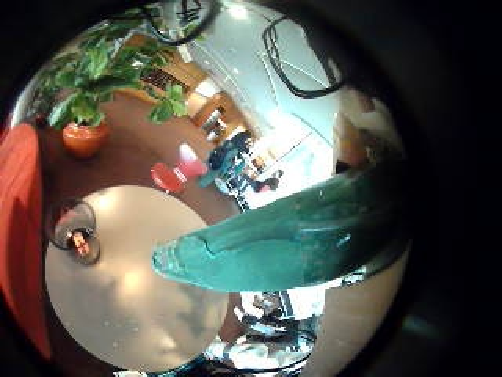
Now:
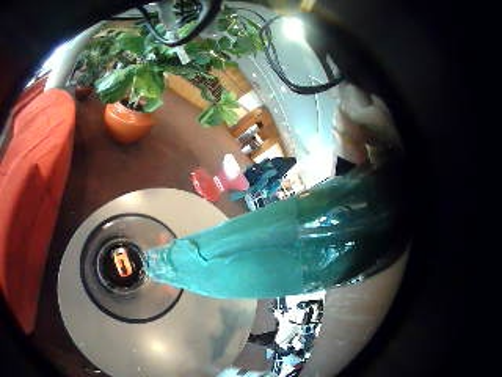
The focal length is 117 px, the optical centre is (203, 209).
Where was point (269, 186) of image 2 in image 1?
[234, 165]
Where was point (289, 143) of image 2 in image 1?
[253, 122]
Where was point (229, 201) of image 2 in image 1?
[201, 189]
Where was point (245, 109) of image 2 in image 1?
[204, 96]
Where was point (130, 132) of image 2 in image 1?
[89, 146]
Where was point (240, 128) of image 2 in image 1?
[202, 116]
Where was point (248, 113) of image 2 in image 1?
[208, 101]
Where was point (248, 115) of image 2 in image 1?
[209, 102]
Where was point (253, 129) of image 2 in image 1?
[215, 115]
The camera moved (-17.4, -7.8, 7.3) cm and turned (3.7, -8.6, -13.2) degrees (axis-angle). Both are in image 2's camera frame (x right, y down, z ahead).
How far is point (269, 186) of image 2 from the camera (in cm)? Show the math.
Same point in image 1: (234, 165)
Lens distortion: too large to triangulate
Depth by eye ≈ 243.0 cm
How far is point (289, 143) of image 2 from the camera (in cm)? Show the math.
Same point in image 1: (253, 122)
Lens distortion: too large to triangulate
Depth by eye ≈ 414.0 cm
